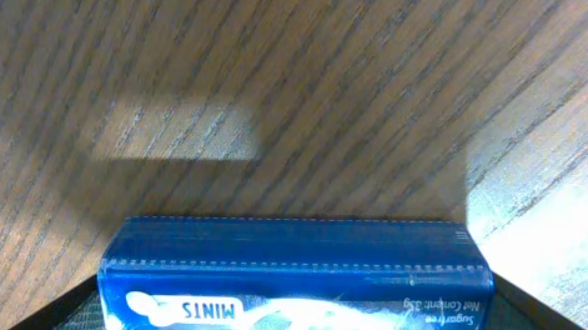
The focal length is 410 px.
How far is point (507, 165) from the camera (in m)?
0.088
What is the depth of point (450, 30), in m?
0.076
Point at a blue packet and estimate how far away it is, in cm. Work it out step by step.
Position in the image: (242, 296)
Opposite edges: (101, 296), (491, 296)
Size in pixels = 491 - 101 = 390 px
Physical size ≈ 7.1 cm
Depth = focal length * physical size / size in pixels = 410 * 7.1 / 390 = 7.5 cm
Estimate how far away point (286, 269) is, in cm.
7.4
